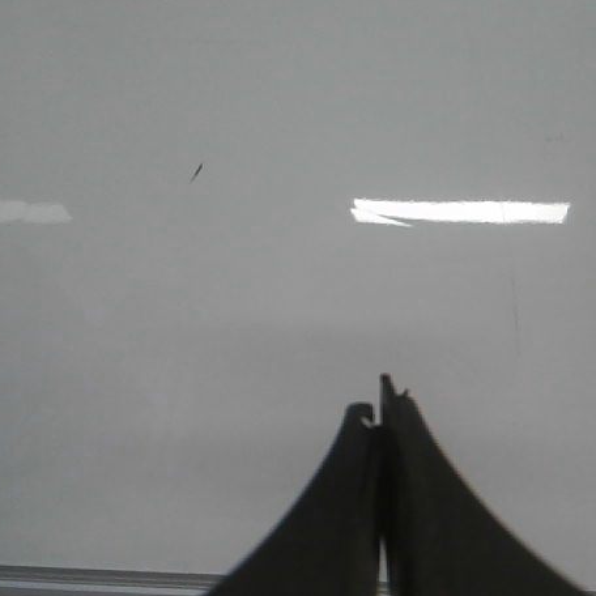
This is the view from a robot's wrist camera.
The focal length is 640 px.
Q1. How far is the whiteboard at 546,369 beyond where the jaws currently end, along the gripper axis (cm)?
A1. 20.6 cm

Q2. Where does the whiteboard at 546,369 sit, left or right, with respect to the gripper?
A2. right

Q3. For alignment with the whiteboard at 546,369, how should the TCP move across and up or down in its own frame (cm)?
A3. 8.8 cm right and 9.7 cm down

